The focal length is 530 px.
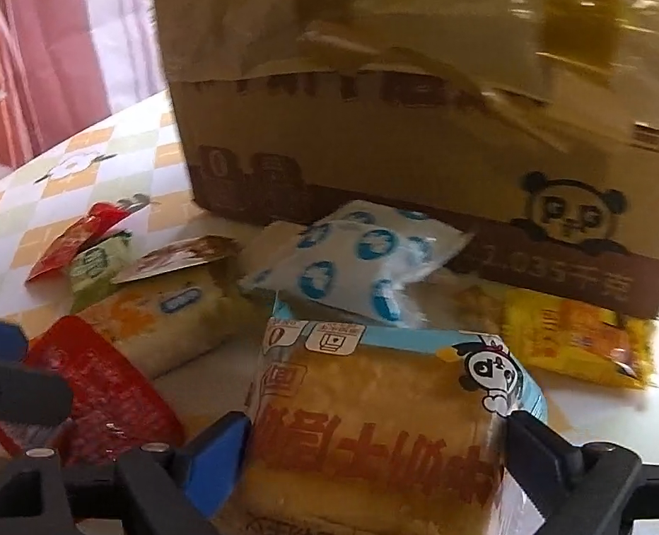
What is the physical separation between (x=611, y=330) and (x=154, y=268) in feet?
0.686

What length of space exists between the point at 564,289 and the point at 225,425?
18.0 centimetres

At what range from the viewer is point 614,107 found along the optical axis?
17.4 centimetres

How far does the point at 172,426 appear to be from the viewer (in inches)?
7.60

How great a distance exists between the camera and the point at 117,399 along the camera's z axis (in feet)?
0.624

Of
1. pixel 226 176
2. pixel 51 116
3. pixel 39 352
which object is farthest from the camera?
pixel 51 116

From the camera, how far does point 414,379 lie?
0.404ft

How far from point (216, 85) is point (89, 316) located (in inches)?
5.52

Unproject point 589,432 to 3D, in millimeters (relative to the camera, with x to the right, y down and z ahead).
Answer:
(98, 63, 177)

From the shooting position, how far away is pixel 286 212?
0.994 ft

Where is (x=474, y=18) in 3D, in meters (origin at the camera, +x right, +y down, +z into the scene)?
(0.054, -0.098, 0.184)

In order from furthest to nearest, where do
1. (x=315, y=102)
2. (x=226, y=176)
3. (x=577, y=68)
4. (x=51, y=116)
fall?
1. (x=51, y=116)
2. (x=226, y=176)
3. (x=315, y=102)
4. (x=577, y=68)

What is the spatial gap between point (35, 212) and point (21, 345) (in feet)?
0.807

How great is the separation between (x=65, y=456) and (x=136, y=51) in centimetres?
60.8

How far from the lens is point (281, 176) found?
289 mm

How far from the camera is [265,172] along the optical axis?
11.56 inches

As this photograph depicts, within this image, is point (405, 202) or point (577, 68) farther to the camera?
point (405, 202)

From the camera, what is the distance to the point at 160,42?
0.921 ft

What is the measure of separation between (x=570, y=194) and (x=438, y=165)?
0.061m

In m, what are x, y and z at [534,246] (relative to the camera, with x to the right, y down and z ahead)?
(0.094, -0.010, 0.231)

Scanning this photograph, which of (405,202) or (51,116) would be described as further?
(51,116)

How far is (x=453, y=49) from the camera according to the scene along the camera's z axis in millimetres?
195

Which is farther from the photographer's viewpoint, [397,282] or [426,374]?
[397,282]
